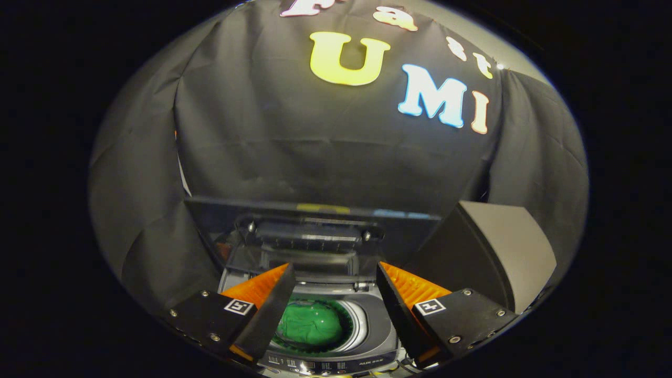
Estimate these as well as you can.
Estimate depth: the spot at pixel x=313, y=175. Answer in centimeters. ~68.6 centimeters.
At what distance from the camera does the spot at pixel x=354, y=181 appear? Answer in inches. ~29.1 inches.
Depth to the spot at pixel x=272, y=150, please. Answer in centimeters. ~58.2 centimeters.
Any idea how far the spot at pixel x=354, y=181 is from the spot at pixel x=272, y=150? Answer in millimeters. ~371 millimeters.
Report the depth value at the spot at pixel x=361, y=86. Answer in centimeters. ~52.6 centimeters.
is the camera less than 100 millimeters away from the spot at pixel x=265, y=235 No.
